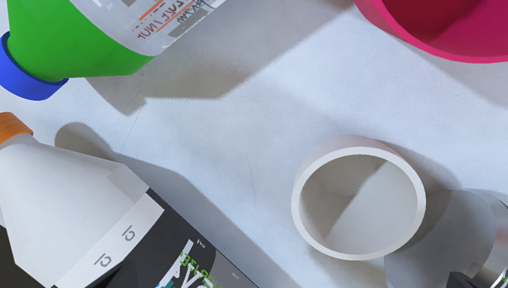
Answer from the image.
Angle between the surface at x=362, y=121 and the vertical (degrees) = 90
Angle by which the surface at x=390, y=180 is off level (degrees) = 75
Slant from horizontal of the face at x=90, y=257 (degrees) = 28
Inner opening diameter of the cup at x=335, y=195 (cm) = 5.0
